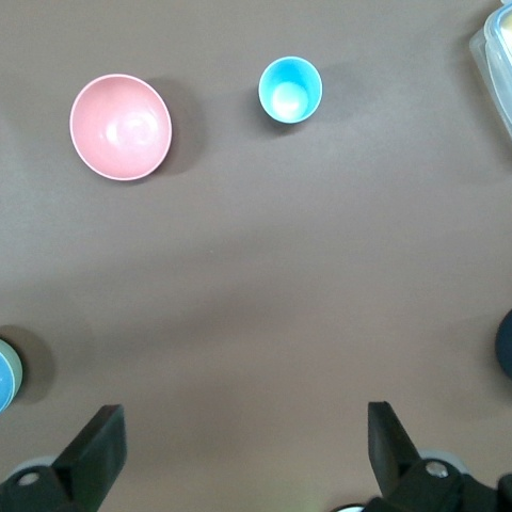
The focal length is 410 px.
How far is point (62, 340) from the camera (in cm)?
65.5
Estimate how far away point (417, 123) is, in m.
0.571
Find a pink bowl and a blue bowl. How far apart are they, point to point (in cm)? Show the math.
Pink bowl: pixel (120, 122), depth ≈ 57.6 cm
Blue bowl: pixel (290, 85), depth ≈ 56.5 cm
Offset in the image plane ≈ 24.3 cm
Depth offset = 57.6 − 56.5 = 1.1 cm
Distance = √(offset in the image plane² + depth offset²) = √(24.3² + 1.1²) = 24.3 cm
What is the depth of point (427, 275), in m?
0.615
